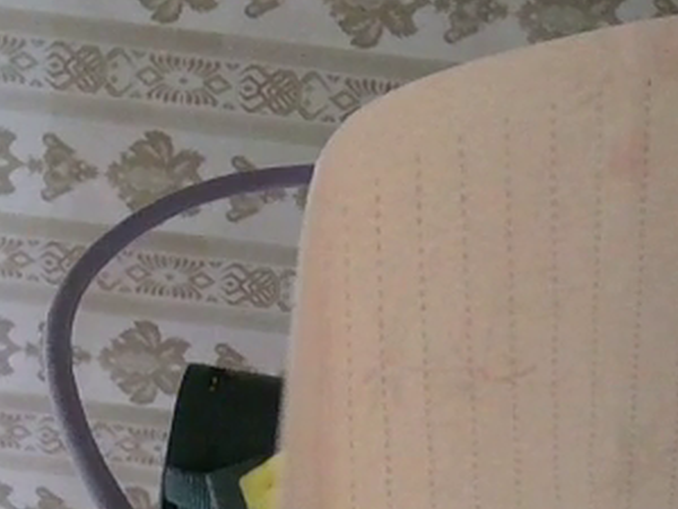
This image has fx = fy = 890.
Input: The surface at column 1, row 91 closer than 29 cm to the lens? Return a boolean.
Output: false
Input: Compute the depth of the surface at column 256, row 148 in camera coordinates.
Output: About 63.1 cm from the camera.
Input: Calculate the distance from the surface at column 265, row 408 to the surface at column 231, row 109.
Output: ~37.1 cm
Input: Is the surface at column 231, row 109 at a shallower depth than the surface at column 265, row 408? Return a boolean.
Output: false
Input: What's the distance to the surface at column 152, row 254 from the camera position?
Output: The camera is 64.8 cm from the surface at column 152, row 254.
